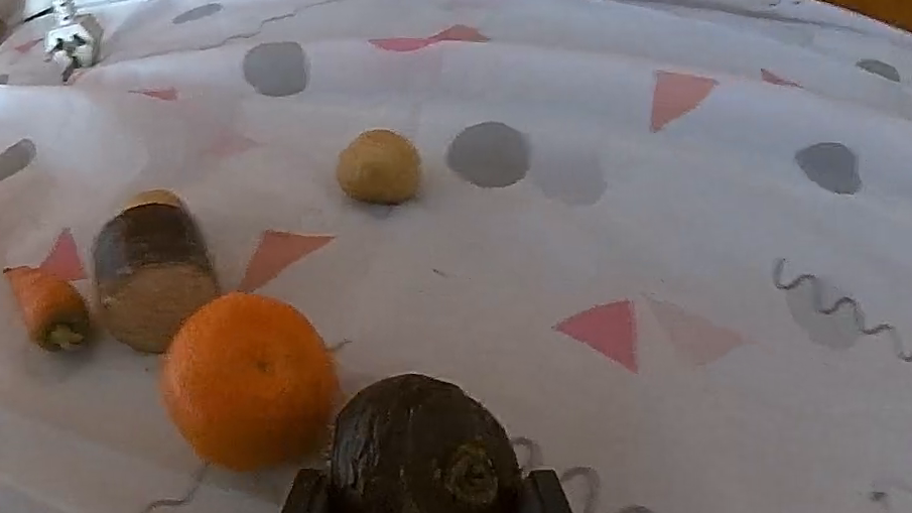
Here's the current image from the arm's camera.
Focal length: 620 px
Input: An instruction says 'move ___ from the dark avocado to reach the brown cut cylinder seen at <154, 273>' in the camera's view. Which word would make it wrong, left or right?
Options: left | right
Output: right
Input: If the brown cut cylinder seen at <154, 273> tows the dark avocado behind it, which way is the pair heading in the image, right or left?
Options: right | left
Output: left
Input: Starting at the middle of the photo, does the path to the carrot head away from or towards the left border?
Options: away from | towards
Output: towards
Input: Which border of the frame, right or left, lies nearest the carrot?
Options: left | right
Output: left
